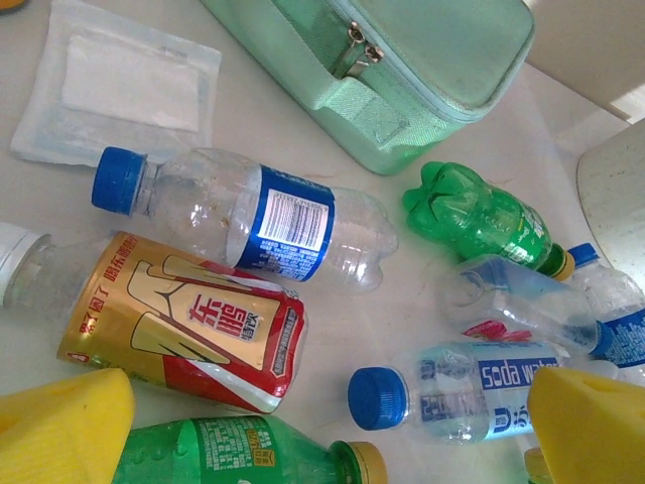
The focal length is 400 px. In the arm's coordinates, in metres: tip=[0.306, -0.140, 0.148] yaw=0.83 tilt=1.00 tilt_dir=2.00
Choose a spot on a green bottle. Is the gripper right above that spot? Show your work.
Green bottle: at (458, 211)
Going straight down, the gripper lands at: (220, 405)
Error right in the image ~ 0.154 m
Error up in the image ~ 0.129 m
Image right, in the arm's axes = (cos(yaw), sin(yaw)) = (cos(0.83), sin(0.83)) = (0.675, 0.738)
Image up, in the arm's axes = (-sin(yaw), cos(yaw)) = (-0.738, 0.675)
Move = error right * image right + error up * image up = 0.154 * (0.675, 0.738) + 0.129 * (-0.738, 0.675) = (0.009, 0.201) m
Target = tip + move = (0.306, -0.140) + (0.009, 0.201) = (0.315, 0.061) m
Distance to move = sqrt(0.009**2 + 0.201**2) = 0.201 m
Lined up (within 0.02 m)? 0.201 >= 0.02, so no
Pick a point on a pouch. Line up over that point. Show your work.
Pouch: at (390, 75)
Going straight down, the gripper lands at: (220, 405)
Error right in the image ~ 0.076 m
Error up in the image ~ 0.188 m
Image right, in the arm's axes = (cos(yaw), sin(yaw)) = (cos(0.83), sin(0.83)) = (0.675, 0.738)
Image up, in the arm's axes = (-sin(yaw), cos(yaw)) = (-0.738, 0.675)
Move = error right * image right + error up * image up = 0.076 * (0.675, 0.738) + 0.188 * (-0.738, 0.675) = (-0.087, 0.183) m
Target = tip + move = (0.306, -0.140) + (-0.087, 0.183) = (0.219, 0.043) m
Distance to move = sqrt((-0.087)**2 + 0.183**2) = 0.203 m
Lined up to begin with (within 0.02 m)? 0.203 >= 0.02, so no
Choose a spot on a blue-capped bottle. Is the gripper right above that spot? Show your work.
Blue-capped bottle: at (238, 212)
Going straight down, the gripper lands at: (220, 405)
Error right in the image ~ -0.004 m
Error up in the image ~ 0.083 m
Image right, in the arm's axes = (cos(yaw), sin(yaw)) = (cos(0.83), sin(0.83)) = (0.675, 0.738)
Image up, in the arm's axes = (-sin(yaw), cos(yaw)) = (-0.738, 0.675)
Move = error right * image right + error up * image up = -0.004 * (0.675, 0.738) + 0.083 * (-0.738, 0.675) = (-0.064, 0.053) m
Target = tip + move = (0.306, -0.140) + (-0.064, 0.053) = (0.242, -0.087) m
Distance to move = sqrt((-0.064)**2 + 0.053**2) = 0.083 m
Lined up (within 0.02 m)? 0.083 >= 0.02, so no
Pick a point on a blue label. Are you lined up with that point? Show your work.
Blue label: at (289, 236)
Going straight down, the gripper lands at: (220, 405)
Error right in the image ~ 0.023 m
Error up in the image ~ 0.077 m
Image right, in the arm's axes = (cos(yaw), sin(yaw)) = (cos(0.83), sin(0.83)) = (0.675, 0.738)
Image up, in the arm's axes = (-sin(yaw), cos(yaw)) = (-0.738, 0.675)
Move = error right * image right + error up * image up = 0.023 * (0.675, 0.738) + 0.077 * (-0.738, 0.675) = (-0.041, 0.069) m
Target = tip + move = (0.306, -0.140) + (-0.041, 0.069) = (0.265, -0.071) m
Distance to move = sqrt((-0.041)**2 + 0.069**2) = 0.080 m
Lined up (within 0.02 m)? 0.080 >= 0.02, so no
